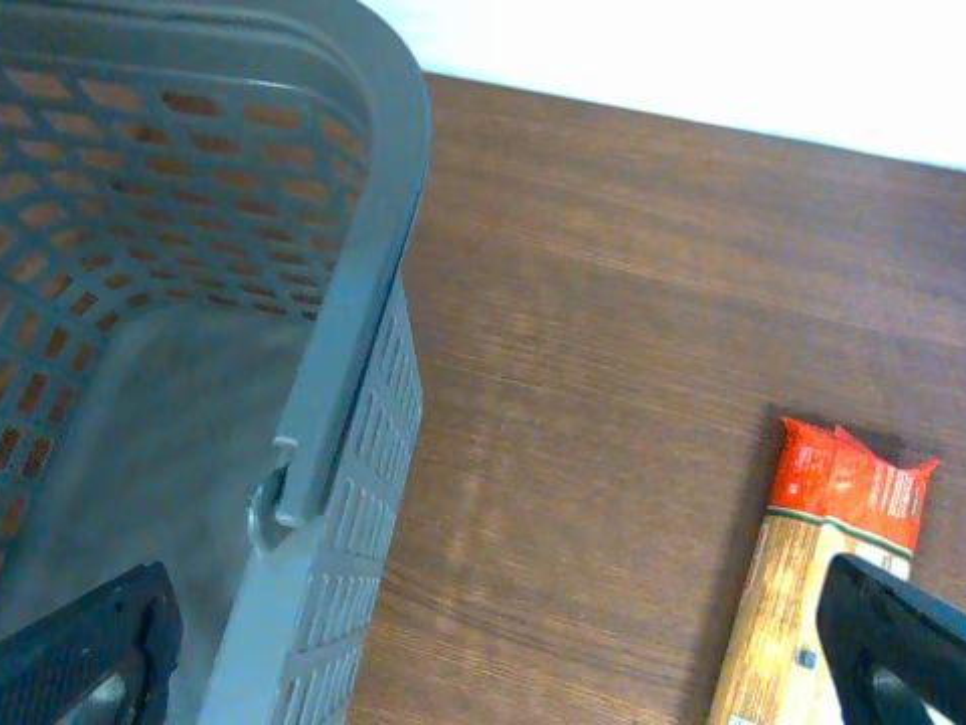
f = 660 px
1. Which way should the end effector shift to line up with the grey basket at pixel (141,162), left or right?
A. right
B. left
B
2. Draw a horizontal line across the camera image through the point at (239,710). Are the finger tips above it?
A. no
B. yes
B
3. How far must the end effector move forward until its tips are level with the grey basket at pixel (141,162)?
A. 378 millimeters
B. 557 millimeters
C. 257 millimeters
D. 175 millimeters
C
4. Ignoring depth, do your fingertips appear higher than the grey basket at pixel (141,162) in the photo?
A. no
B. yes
A
